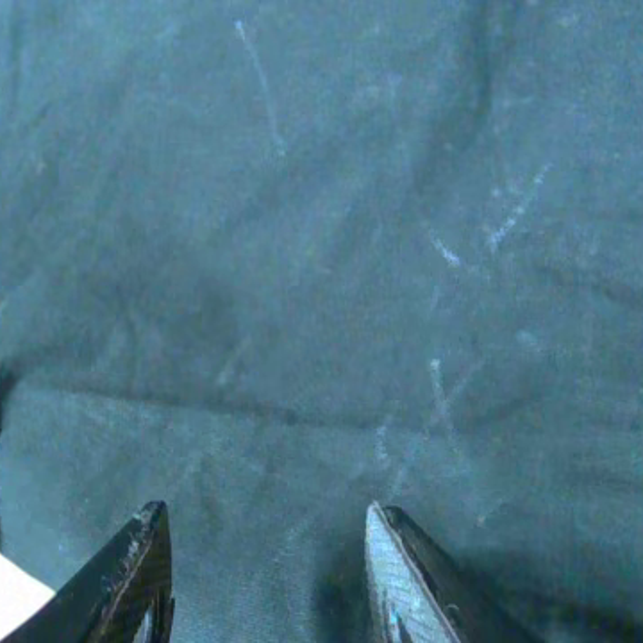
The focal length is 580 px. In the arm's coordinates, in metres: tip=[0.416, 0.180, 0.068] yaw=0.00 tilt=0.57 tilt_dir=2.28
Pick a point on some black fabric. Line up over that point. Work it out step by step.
Black fabric: at (270, 265)
Going straight down, the gripper lands at: (371, 454)
Offset right in the picture: about -0.033 m
Offset up in the picture: about 0.050 m
Picture right, in the arm's axes = (cos(yaw), sin(yaw)) = (cos(0.00), sin(0.00)) = (1.000, 0.000)
Picture up, in the arm's axes = (-sin(yaw), cos(yaw)) = (0.000, 1.000)
Move = offset right * picture right + offset up * picture up = -0.033 * (1.000, 0.000) + 0.050 * (0.000, 1.000) = (-0.033, 0.050) m
New position = tip + move = (0.416, 0.180) + (-0.033, 0.050) = (0.383, 0.230) m
Length of the move = sqrt((-0.033)^2 + 0.050^2) = 0.060 m
Lined up before the move (within 0.02 m)? 0.060 >= 0.02, so no
